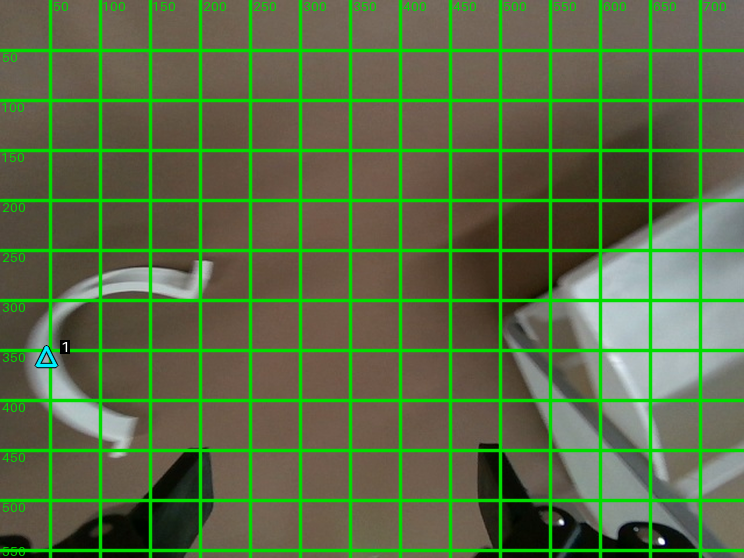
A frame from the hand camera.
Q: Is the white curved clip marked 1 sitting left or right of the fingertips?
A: Left
